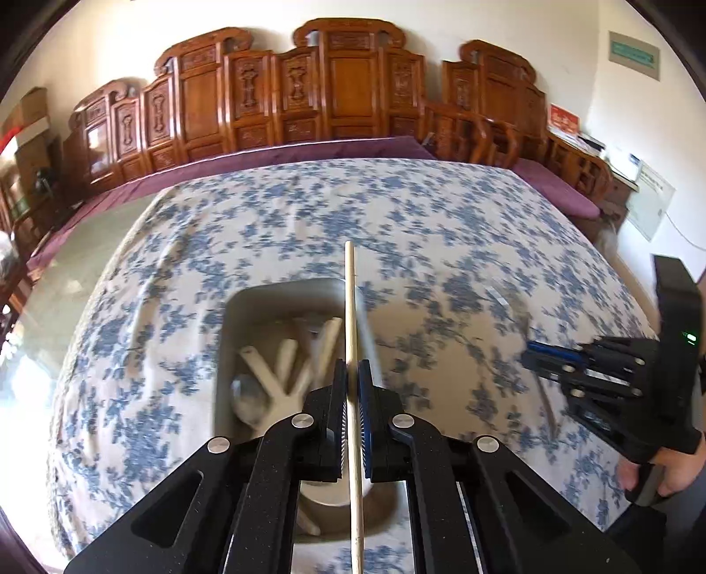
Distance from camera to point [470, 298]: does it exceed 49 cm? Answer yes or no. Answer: no
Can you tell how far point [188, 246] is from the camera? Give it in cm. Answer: The depth is 37.0 cm.
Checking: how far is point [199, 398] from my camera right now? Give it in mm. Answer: It's about 217 mm away.
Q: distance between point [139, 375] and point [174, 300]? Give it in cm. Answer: Somewhere around 11.2 cm.
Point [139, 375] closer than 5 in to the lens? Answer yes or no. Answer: no
